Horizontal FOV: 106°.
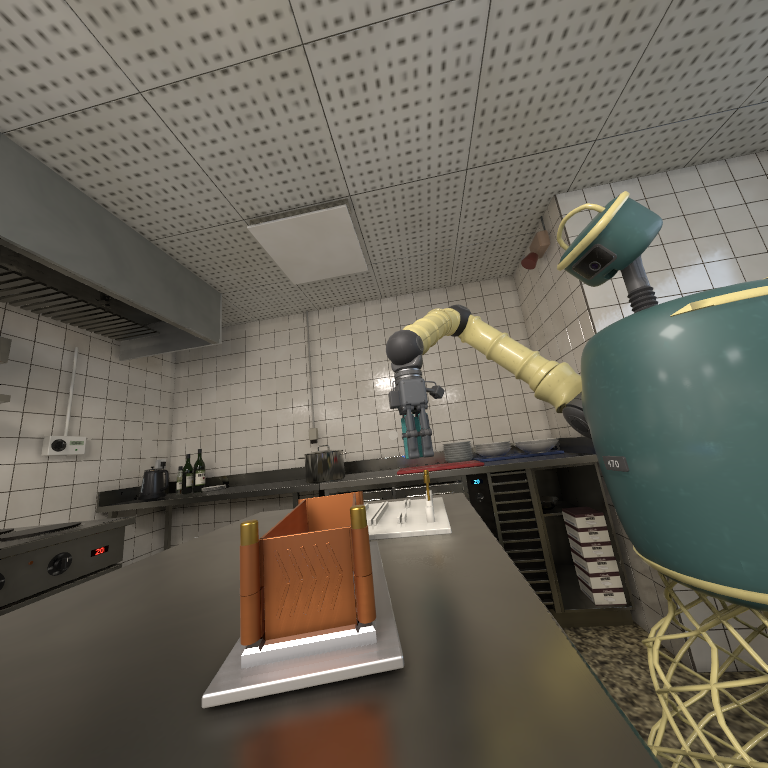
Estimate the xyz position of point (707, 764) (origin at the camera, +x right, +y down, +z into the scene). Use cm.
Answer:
(98.5, 115.8, 88.3)

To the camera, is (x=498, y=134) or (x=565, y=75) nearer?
(x=565, y=75)

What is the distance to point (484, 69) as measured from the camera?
1.105 metres

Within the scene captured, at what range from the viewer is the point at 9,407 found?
1.673m

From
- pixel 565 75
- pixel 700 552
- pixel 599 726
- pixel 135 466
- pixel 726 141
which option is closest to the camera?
pixel 599 726

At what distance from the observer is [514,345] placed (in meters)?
0.920

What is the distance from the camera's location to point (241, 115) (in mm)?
1161

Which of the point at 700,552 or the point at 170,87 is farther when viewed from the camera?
the point at 170,87

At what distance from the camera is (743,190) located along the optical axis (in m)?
1.571

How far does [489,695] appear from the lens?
0.184m

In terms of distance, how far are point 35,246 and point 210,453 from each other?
1869mm

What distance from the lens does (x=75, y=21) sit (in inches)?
34.54

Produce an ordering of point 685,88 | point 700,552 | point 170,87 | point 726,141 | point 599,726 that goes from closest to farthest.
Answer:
point 599,726, point 700,552, point 170,87, point 685,88, point 726,141

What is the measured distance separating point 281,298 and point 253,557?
2541 mm

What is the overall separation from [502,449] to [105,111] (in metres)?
2.554

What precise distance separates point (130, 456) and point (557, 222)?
136.65 inches

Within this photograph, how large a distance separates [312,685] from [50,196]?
2.025 metres

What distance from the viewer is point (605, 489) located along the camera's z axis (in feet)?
5.369

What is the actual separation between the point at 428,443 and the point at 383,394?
6.252 feet

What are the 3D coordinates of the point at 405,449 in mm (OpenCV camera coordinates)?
(47, 144, 639)

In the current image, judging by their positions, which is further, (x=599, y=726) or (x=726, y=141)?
(x=726, y=141)

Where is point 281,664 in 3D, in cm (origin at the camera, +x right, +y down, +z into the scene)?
(-7.7, 21.1, 21.8)

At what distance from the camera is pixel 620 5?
0.978m
